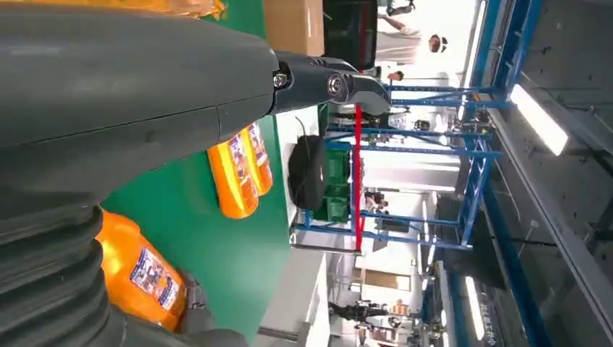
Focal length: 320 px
**At what distance from the camera does the spot at x=243, y=138 appear?**
68.9 centimeters

**How far do you reckon the spot at x=220, y=324 is from the spot at x=243, y=138?**
49.6 centimeters

**how about the spot at x=220, y=324, is it farther than 100 centimeters from the camera
Yes or no?**
No

